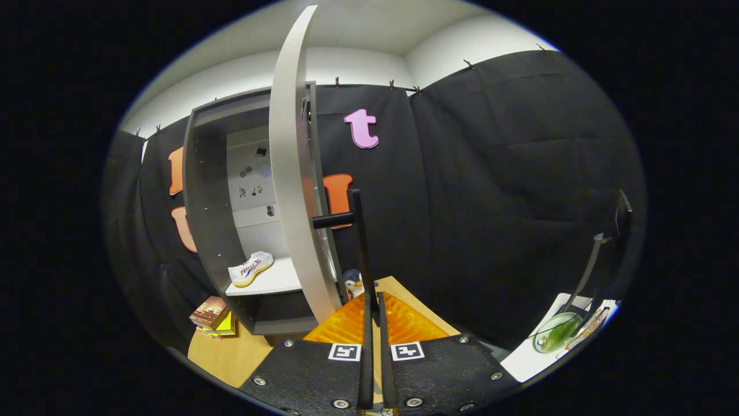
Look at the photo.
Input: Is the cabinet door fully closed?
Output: No, it's open.
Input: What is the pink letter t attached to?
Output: The black curtain.
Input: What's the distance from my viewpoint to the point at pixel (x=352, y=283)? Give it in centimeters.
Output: 70.4 cm
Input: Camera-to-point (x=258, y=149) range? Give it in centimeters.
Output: 59.9 cm
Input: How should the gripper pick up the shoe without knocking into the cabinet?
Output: Grip its upper gently and lift it straight out.
